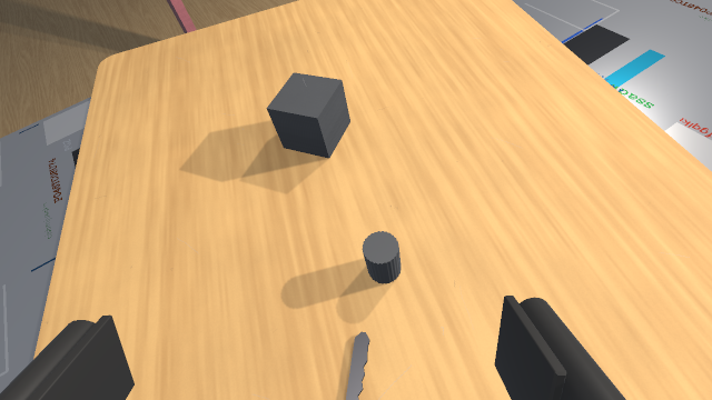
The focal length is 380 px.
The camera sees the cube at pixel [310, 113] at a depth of 22.1cm.
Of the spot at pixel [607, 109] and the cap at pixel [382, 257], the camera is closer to the cap at pixel [382, 257].
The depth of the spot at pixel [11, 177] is 28.4cm.
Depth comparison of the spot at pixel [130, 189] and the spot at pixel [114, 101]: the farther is the spot at pixel [114, 101].
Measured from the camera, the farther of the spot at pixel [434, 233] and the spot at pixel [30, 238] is the spot at pixel [30, 238].
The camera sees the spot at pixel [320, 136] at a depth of 23.0cm.
